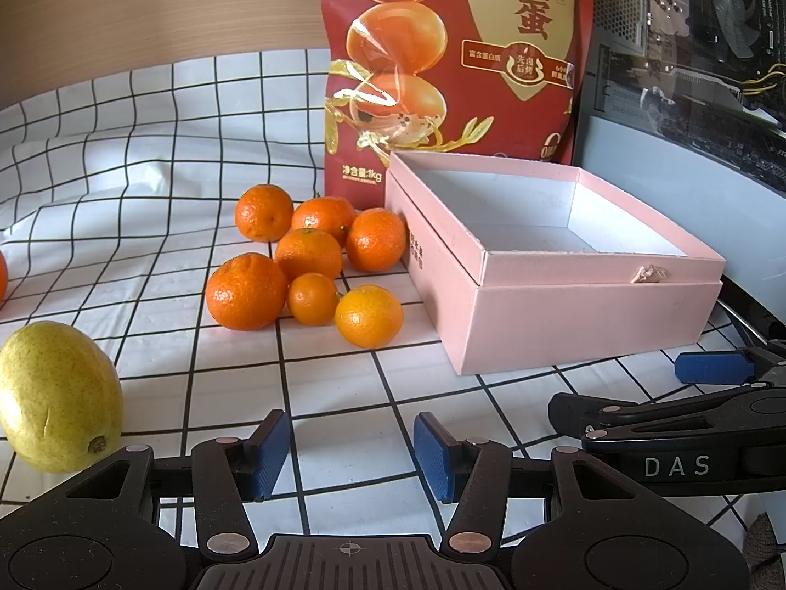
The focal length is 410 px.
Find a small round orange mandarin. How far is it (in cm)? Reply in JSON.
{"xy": [312, 298], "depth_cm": 21.9}
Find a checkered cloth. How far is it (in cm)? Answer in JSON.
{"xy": [105, 189], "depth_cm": 32.9}
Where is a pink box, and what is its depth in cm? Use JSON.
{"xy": [525, 258], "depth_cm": 16.5}
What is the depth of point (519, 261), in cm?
16.6
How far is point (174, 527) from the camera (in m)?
0.129
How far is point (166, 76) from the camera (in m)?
0.344
